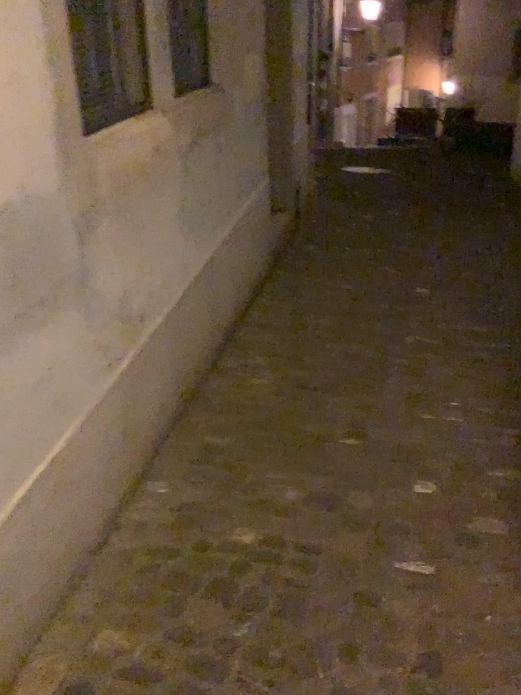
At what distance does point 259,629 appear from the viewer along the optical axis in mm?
1688

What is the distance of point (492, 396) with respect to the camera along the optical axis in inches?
111

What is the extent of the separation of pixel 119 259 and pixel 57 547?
0.82 meters

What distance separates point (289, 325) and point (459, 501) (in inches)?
66.6

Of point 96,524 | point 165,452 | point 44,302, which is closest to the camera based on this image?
point 44,302

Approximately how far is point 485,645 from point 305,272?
10.6 feet

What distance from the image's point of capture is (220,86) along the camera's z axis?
3.19 meters

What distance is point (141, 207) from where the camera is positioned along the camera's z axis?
2218mm

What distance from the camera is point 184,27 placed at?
2790 millimetres

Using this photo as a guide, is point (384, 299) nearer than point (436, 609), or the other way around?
point (436, 609)

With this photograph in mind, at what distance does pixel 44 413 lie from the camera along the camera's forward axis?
63.8 inches

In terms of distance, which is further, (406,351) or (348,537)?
(406,351)

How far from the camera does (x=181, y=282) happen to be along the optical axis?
8.74 ft

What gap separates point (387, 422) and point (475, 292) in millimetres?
1792

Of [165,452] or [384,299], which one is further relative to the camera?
[384,299]

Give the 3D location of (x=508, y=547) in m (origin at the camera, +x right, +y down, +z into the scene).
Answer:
(0.70, 0.57, 1.94)

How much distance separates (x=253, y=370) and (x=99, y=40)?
61.6 inches

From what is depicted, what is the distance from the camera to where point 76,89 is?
5.79ft

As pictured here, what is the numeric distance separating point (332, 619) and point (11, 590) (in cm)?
76

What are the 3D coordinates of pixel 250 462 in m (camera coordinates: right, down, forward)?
(-0.04, 0.40, 2.40)

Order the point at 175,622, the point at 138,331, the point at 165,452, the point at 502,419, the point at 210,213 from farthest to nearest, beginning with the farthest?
the point at 210,213
the point at 502,419
the point at 165,452
the point at 138,331
the point at 175,622

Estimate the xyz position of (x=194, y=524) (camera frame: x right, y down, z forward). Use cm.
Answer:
(-20, 53, 207)

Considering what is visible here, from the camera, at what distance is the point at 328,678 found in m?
1.55
